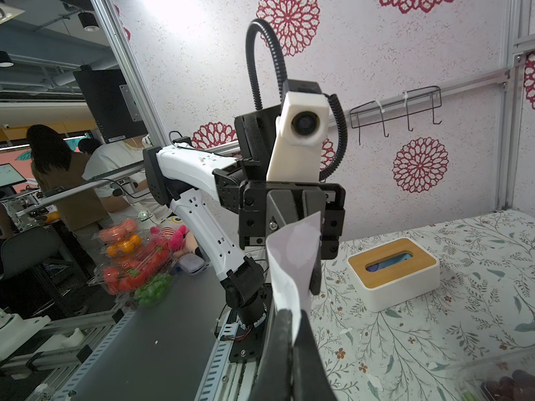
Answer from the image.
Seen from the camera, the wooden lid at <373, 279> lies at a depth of 49.5 centimetres.
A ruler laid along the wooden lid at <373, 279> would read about 16.8 centimetres.
